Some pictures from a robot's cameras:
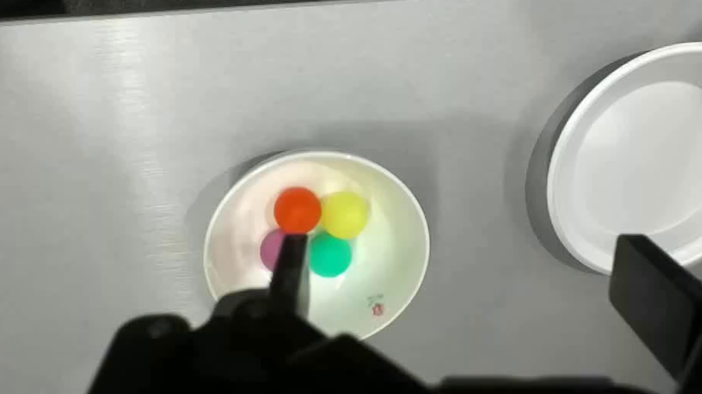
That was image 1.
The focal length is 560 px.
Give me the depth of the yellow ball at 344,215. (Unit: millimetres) roughly 464 millimetres
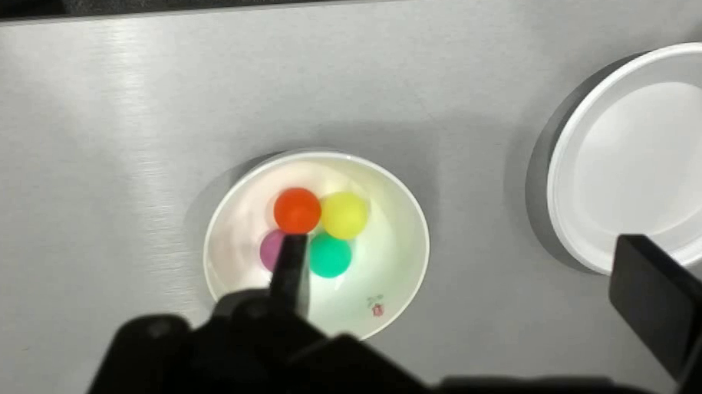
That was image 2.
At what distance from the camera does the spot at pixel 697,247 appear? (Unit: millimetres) roughly 556 millimetres
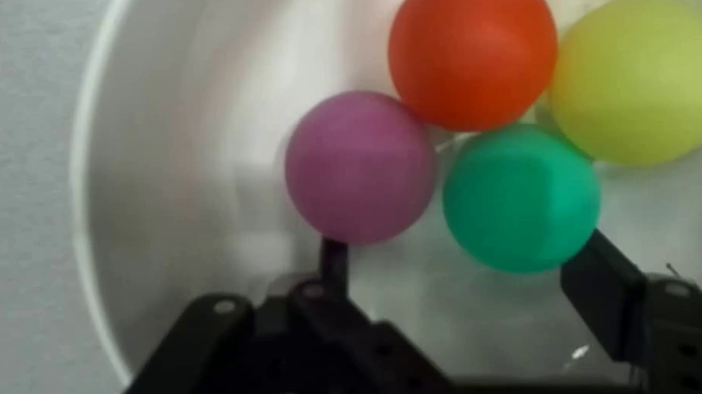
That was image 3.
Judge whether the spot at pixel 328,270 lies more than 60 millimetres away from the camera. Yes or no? yes
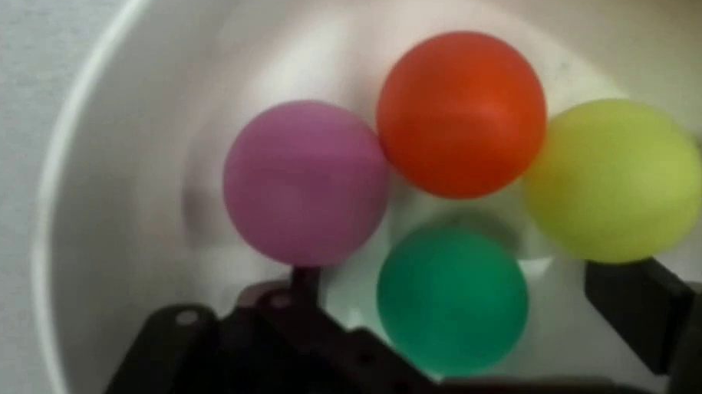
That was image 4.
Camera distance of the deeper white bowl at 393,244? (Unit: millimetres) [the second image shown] roughly 489 millimetres
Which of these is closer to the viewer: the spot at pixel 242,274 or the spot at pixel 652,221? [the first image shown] the spot at pixel 242,274
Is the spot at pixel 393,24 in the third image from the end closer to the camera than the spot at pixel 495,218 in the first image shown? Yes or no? yes
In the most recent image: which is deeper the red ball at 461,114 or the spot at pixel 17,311 the spot at pixel 17,311
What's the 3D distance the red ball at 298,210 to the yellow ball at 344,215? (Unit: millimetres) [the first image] roughly 38 millimetres
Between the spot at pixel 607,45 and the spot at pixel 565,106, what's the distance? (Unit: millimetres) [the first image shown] roughly 60 millimetres
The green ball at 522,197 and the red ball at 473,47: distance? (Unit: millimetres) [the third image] roughly 38 millimetres
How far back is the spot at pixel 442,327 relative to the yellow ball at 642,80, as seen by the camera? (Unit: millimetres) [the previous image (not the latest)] roughly 65 millimetres
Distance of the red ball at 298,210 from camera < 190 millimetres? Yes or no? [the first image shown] no
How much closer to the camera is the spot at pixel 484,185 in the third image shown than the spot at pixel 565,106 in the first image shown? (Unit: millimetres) 359 millimetres
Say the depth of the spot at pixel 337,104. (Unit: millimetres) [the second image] roughly 471 millimetres
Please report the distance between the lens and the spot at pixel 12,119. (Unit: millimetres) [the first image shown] roughly 440 millimetres
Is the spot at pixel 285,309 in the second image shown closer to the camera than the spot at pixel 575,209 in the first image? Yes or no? yes
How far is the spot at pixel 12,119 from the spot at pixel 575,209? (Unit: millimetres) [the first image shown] roughly 492 millimetres
